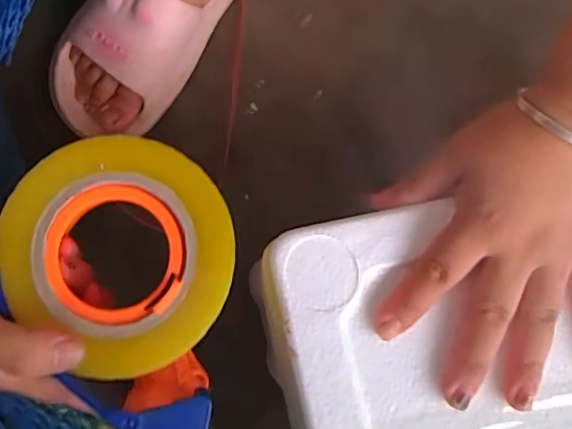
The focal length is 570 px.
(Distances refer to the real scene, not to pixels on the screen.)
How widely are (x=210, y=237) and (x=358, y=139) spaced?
0.767 feet

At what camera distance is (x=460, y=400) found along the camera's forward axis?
0.31 metres

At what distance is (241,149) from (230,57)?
90 millimetres

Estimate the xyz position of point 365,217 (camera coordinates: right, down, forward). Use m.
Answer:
(0.043, 0.001, 0.324)

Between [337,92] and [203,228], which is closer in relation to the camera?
[203,228]

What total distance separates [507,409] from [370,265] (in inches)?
3.88

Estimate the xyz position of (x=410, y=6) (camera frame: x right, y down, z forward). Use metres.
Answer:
(0.119, -0.200, 0.544)

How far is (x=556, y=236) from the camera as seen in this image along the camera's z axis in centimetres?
30.7

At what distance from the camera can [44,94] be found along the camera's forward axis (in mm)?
498

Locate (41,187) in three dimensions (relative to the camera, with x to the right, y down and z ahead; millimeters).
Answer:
(-132, -15, 295)

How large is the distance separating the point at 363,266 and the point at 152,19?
264 millimetres

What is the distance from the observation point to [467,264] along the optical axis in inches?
12.17

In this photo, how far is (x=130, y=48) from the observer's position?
1.455 feet

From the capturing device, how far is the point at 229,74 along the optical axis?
51.0cm

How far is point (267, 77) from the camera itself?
1.695 ft

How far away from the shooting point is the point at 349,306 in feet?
1.03

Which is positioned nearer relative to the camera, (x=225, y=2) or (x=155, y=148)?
(x=155, y=148)

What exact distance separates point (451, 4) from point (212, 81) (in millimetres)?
247

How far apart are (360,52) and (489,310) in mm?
299

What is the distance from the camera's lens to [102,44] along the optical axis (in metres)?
0.45

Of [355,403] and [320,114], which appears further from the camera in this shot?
[320,114]
